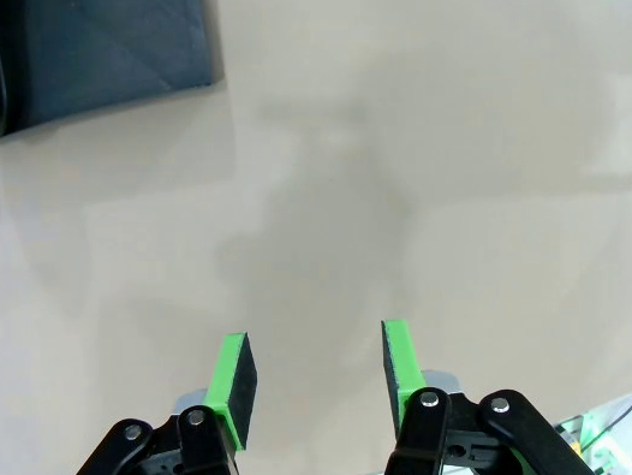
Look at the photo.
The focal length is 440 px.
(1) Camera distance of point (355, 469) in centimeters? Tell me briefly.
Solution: Around 39.3cm.
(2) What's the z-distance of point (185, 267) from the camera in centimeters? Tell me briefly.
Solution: Somewhere near 34.7cm.
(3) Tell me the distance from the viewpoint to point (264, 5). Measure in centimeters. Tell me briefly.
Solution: Close to 31.3cm.
